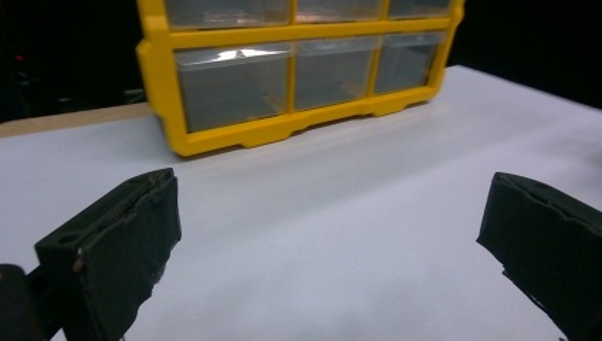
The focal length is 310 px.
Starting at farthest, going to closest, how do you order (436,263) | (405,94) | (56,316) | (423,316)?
(405,94) > (436,263) > (423,316) > (56,316)

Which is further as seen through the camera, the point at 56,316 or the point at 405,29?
the point at 405,29

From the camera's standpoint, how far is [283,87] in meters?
0.34

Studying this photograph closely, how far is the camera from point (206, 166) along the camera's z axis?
307 millimetres

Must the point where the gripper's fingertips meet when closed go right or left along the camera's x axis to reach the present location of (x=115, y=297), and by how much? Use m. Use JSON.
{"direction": "left", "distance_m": 0.048}

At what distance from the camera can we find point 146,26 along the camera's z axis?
0.24 m

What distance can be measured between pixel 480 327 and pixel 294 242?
0.429ft

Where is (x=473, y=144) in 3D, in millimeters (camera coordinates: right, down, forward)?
(213, -33, 379)

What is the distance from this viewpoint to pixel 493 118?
0.44 meters

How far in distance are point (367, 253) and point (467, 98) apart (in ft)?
1.31

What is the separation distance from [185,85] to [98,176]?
0.384 feet

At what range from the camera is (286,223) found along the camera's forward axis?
0.819 feet

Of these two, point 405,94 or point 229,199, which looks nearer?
point 229,199

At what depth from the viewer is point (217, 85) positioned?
0.30 meters

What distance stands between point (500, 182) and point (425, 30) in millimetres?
381

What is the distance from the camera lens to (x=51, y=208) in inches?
9.78

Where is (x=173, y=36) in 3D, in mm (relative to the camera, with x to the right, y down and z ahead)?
(-104, -110, 250)

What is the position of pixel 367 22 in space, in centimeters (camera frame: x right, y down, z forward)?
(7.5, -16.9, 34.8)

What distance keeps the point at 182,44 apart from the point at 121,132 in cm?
15.7

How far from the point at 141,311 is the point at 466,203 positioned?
272 mm

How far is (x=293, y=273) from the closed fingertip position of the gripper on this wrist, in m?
0.12

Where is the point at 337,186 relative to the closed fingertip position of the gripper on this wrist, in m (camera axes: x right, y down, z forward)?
(0.025, 0.007, 0.180)

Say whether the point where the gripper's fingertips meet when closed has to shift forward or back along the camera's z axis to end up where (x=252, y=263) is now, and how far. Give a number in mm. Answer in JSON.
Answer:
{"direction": "forward", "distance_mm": 103}

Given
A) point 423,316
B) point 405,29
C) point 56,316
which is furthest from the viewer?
point 405,29

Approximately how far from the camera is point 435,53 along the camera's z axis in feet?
1.43

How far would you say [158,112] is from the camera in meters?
0.27

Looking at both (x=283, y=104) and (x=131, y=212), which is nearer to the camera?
(x=131, y=212)
